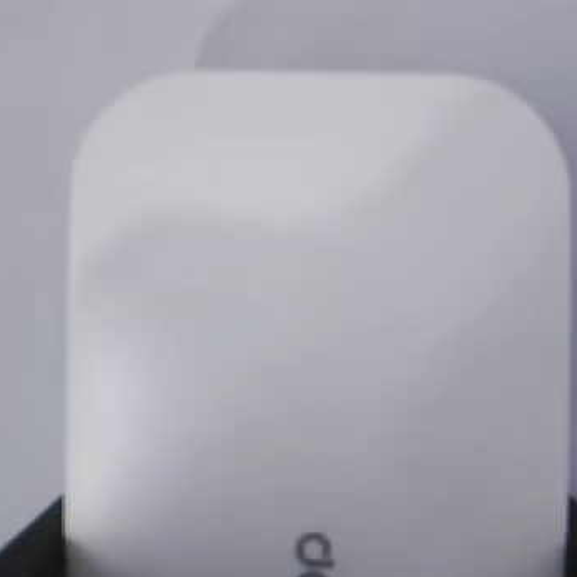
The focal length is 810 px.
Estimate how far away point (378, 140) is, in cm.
9.4
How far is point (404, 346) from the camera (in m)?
0.095
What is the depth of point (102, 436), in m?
0.095
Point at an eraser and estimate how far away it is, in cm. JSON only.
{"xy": [315, 414], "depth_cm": 9.4}
